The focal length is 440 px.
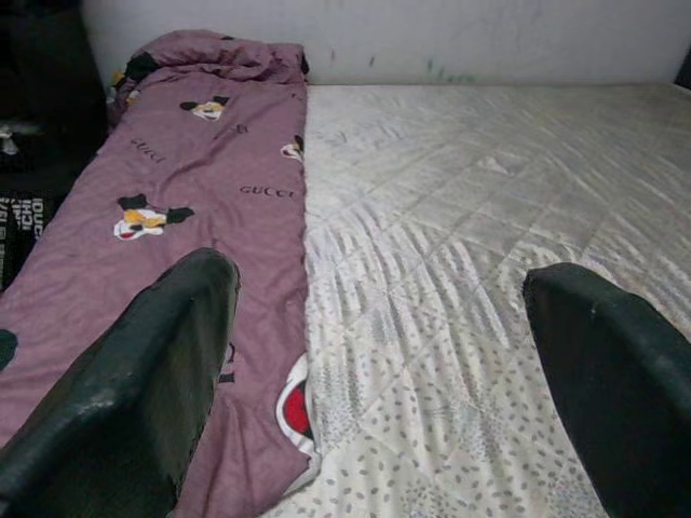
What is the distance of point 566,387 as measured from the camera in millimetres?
86

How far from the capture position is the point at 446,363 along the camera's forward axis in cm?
55.3

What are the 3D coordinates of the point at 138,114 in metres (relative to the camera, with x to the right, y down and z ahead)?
(-0.499, -0.333, 1.045)

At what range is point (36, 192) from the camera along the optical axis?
1011mm

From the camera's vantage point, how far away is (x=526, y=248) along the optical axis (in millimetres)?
743

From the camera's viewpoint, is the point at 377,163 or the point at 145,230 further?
the point at 377,163

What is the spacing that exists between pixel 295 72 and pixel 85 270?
0.819 meters

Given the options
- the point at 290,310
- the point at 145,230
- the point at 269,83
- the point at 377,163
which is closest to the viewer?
the point at 290,310

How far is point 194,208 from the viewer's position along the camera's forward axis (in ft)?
2.540

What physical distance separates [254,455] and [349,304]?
256 millimetres

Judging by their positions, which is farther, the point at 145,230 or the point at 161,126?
the point at 161,126

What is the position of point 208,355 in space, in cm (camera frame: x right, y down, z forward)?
(-2.7, 1.9, 8.4)

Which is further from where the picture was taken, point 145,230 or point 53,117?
point 53,117

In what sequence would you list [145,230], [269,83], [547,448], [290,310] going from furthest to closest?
[269,83]
[145,230]
[290,310]
[547,448]

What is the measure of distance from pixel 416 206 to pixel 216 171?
0.397 meters

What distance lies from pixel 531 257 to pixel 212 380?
0.718 m

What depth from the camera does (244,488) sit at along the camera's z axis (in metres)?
0.401

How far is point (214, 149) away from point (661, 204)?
91.6 cm

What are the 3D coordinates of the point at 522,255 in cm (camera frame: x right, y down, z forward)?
(28.9, 0.1, 72.9)

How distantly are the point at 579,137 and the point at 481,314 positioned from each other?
75.1 cm

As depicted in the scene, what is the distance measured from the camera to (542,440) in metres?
0.476

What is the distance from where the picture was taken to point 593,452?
7.7 centimetres

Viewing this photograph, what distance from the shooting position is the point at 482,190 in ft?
2.917
